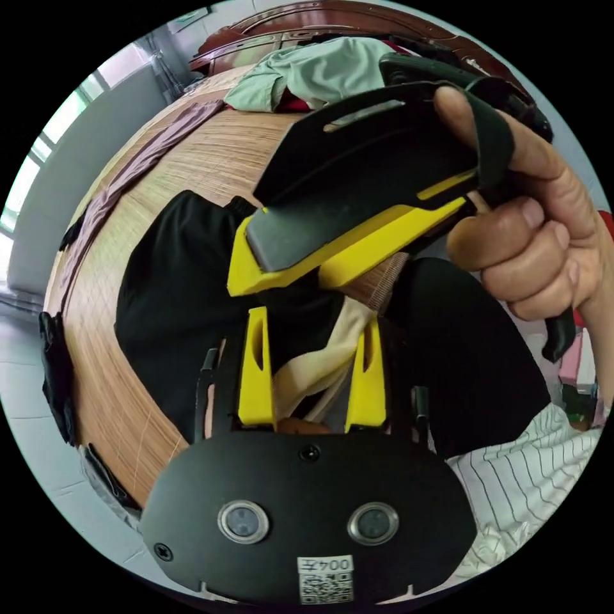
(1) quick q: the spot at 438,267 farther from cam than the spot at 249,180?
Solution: No
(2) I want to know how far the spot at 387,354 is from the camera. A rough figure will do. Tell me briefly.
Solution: 9 centimetres, roughly.
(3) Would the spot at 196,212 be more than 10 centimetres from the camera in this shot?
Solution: Yes
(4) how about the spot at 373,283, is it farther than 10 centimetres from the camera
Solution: Yes
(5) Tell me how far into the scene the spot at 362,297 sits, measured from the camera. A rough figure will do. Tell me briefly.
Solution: The spot at 362,297 sits about 18 centimetres away.
